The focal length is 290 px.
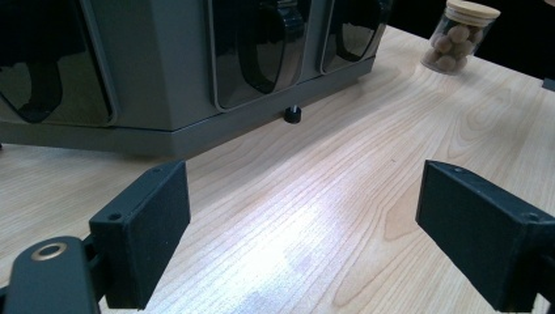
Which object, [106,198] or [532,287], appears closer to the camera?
[532,287]

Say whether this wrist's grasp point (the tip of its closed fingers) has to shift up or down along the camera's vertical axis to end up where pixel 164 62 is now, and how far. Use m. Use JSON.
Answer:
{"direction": "up", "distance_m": 0.053}

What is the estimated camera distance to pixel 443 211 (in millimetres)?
83

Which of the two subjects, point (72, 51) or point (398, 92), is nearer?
point (72, 51)

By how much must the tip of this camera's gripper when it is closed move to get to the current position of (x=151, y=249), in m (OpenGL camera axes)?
(-0.042, -0.016, 0.040)

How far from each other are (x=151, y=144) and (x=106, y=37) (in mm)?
61

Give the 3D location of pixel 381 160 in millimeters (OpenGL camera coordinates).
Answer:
(82, -2, -225)

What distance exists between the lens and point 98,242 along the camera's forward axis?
0.06 metres

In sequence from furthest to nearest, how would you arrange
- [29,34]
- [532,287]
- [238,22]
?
[238,22] → [29,34] → [532,287]

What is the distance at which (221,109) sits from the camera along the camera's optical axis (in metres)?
0.17

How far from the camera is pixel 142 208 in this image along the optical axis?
0.225ft

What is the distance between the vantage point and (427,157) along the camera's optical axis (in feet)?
0.78

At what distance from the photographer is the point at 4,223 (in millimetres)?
144

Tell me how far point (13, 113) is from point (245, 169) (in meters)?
0.12

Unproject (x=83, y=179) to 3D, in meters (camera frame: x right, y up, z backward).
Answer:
(-0.118, -0.014, -0.172)

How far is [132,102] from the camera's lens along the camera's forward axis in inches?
5.85

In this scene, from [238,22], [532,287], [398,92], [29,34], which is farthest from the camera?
[398,92]

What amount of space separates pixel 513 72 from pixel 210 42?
0.50 m

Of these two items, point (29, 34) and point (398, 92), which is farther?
point (398, 92)

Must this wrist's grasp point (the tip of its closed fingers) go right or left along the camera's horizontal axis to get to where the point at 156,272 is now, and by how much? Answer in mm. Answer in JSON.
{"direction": "left", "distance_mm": 43}

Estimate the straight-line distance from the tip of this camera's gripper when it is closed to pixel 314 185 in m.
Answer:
0.08

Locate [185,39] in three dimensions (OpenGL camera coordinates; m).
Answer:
(-0.045, 0.057, -0.138)

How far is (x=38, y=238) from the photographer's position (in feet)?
0.46

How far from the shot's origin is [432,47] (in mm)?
390

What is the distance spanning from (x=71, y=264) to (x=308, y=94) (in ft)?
0.73

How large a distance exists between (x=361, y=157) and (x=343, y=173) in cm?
2.8

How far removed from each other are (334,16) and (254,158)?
4.82 inches
